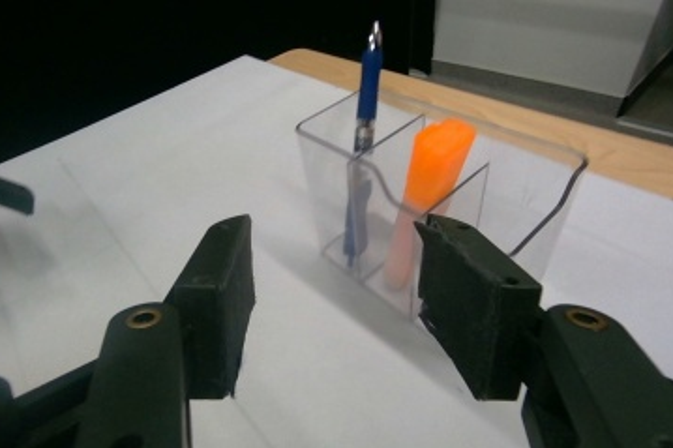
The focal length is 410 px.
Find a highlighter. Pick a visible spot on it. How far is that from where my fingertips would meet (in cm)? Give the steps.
Where the fingertips would meet: pixel (333, 248), depth ~ 11.2 cm
Highlighter: pixel (443, 139), depth ~ 18.6 cm
Ahead = object depth - fingertip depth = 18.6 - 11.2 = 7.4 cm
Right of the fingertips ~ 5.6 cm
Down from the fingertips ~ -4.5 cm
Distance = sqrt(ahead**2 + right**2 + down**2) = sqrt(7.4**2 + 5.6**2 + (-4.5)**2) = 10.3 cm
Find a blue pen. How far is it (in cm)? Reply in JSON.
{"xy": [355, 238], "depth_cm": 23.9}
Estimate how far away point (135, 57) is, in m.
1.079
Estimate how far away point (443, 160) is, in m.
0.184
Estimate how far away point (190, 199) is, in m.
0.365
